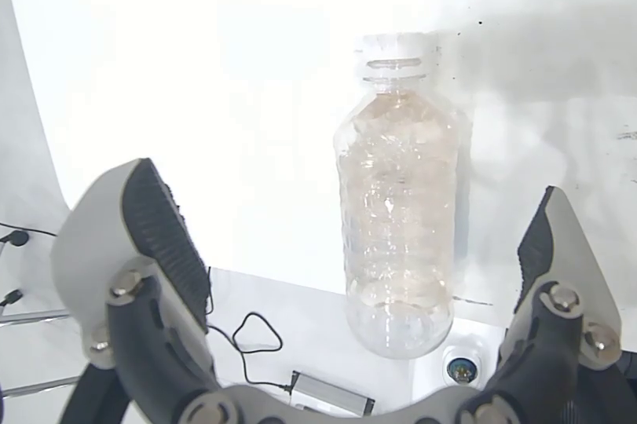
Hey, how wide's the bottle at pixel (397, 146)? Measure in millimeters. Use a full sentence.
A grasp on the bottle at pixel (397, 146) requires a jaw opening of about 63 mm.
